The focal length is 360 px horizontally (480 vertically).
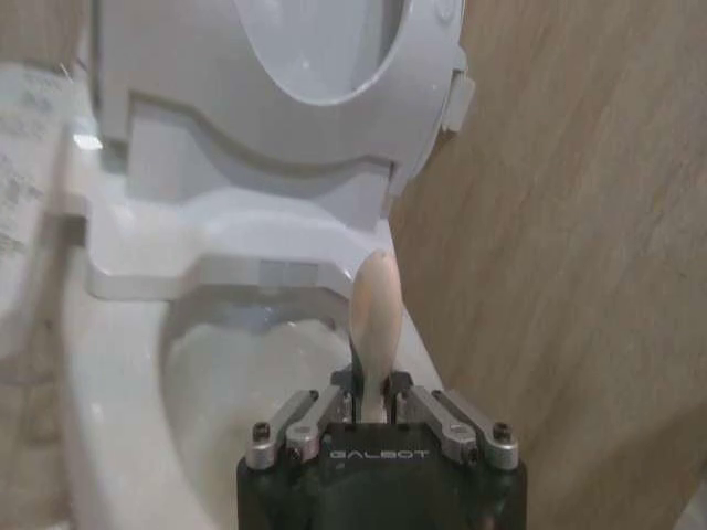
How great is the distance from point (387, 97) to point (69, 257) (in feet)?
1.18

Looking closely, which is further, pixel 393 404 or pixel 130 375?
pixel 130 375

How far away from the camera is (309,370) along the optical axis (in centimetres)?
47.7

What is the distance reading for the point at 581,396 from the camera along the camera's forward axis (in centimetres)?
55.2

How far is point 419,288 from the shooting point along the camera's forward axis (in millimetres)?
851

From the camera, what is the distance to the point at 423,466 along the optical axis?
4.62 inches

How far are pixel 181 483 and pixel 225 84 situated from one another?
261mm

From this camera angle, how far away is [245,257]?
0.40 meters

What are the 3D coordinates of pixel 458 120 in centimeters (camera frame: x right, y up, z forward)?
(22.8, 25.2, 79.1)

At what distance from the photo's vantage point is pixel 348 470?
0.379 feet

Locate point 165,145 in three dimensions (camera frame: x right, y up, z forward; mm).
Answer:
(-186, 93, 349)

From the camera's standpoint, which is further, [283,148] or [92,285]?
[283,148]

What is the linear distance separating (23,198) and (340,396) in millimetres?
285

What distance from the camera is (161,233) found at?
14.38 inches

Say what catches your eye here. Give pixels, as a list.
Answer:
- pale handle (372, 315)

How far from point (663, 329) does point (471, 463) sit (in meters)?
0.52

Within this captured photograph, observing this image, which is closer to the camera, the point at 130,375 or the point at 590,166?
the point at 130,375

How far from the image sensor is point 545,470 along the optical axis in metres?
0.59
